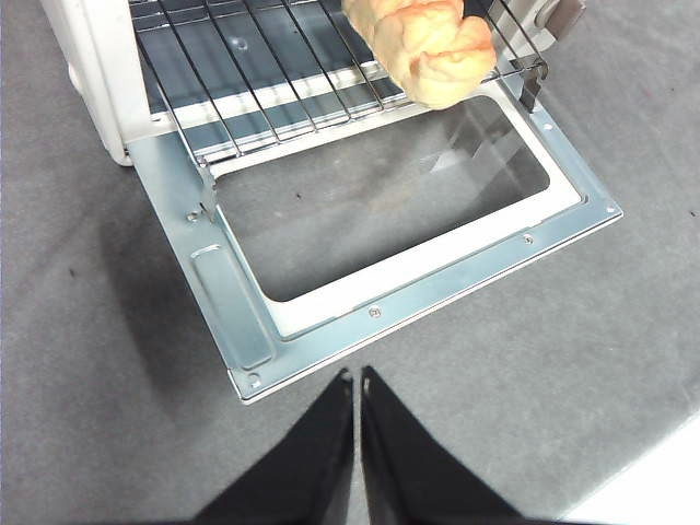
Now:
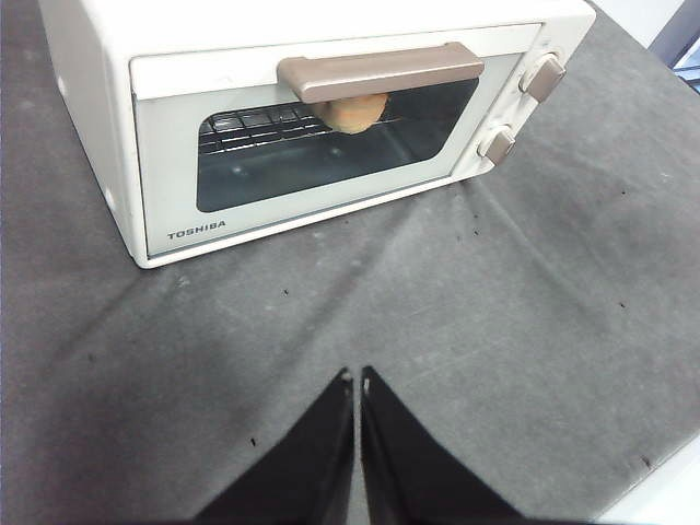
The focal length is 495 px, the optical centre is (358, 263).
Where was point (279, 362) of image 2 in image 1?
[291, 278]
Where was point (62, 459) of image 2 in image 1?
[45, 387]
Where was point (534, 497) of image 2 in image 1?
[579, 430]
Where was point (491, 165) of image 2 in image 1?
[552, 40]
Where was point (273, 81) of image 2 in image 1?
out of view
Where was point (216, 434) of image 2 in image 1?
[220, 359]
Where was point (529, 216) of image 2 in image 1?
[591, 105]
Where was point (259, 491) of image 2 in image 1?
on the gripper
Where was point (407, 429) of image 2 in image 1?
on the gripper
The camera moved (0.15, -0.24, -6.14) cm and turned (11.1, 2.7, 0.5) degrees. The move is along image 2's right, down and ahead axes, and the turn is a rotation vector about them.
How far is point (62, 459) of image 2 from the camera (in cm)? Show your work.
Match in image 1: (45, 387)
Lens distortion: small
With the camera's turn undone = (45, 387) rotated by (-11.1, -2.7, -0.5) degrees = (-12, 505)
Parallax in x = -12 - 62 = -74 px
Pixels from centre = -12 - 358 = -370 px
Depth = (focal length * move right - pixels from centre * move ahead) / parallax = (495 * 0.15 - (-370) * (-6.14)) / (-74) = (74.25 - 2271.8) / (-74) = -2197.55 / (-74) = 29.7 cm
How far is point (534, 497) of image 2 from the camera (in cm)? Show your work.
Match in image 1: (579, 430)
Lens distortion: small
With the camera's turn undone = (579, 430) rotated by (-11.1, -2.7, -0.5) degrees = (572, 539)
Parallax in y = 539 - 497 = 42 px
Pixels from centre = 539 - 263 = 276 px
Depth = (focal length * move down - pixels from centre * move ahead) / parallax = (495 * (-0.24) - 276 * (-6.14)) / 42 = (-118.8 - (-1694.64)) / 42 = 1575.84 / 42 = 37.5 cm
